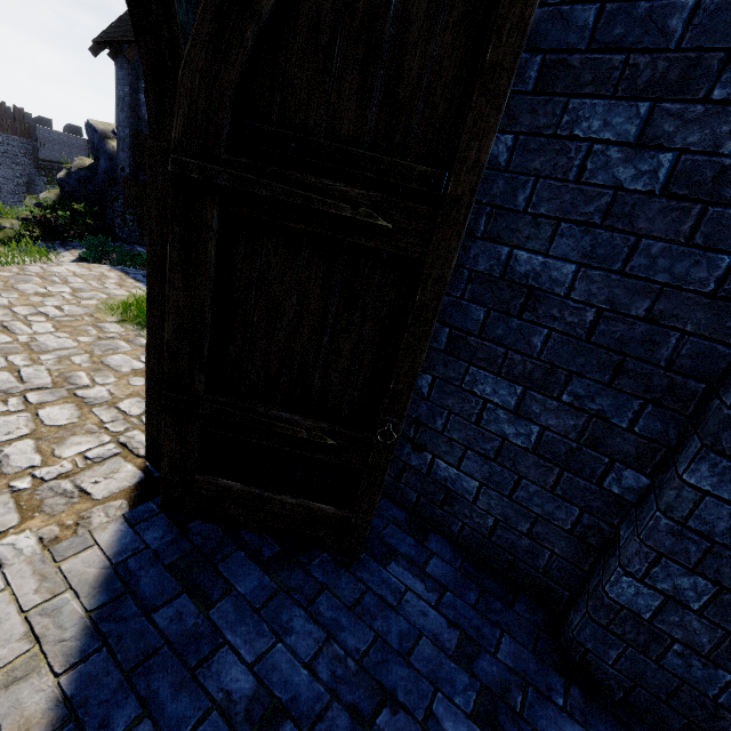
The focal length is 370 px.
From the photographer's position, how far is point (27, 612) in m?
1.73

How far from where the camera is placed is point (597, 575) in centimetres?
212

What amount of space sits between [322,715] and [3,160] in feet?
140

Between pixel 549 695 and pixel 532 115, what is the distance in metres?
3.09

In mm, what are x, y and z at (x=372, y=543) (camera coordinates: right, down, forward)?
(52, 1252, 2576)

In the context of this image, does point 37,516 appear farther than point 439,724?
Yes

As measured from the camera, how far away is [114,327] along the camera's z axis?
192 inches

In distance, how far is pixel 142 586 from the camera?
1.96 meters

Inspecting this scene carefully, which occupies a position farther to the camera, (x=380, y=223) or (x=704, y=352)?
(x=704, y=352)

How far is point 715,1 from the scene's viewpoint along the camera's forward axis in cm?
152

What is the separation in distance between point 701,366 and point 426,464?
1.69 metres

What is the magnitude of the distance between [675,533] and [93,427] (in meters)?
3.91

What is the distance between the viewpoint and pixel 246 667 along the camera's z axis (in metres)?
1.74

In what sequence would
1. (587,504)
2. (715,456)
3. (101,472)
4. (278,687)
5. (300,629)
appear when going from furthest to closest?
(101,472) → (587,504) → (300,629) → (278,687) → (715,456)

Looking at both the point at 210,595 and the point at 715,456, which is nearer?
the point at 715,456

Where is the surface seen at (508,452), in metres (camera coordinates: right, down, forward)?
(0.93, 0.57, 2.37)

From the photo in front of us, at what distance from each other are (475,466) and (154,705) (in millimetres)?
2052

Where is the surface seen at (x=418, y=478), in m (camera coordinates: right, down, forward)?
(0.41, 0.86, 2.80)

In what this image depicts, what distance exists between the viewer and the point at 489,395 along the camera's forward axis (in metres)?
2.37

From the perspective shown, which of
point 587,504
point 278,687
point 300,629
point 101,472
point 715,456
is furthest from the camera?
point 101,472

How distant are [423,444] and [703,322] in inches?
67.9

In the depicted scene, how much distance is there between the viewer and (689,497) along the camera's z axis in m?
1.64

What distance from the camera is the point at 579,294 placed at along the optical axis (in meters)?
1.98
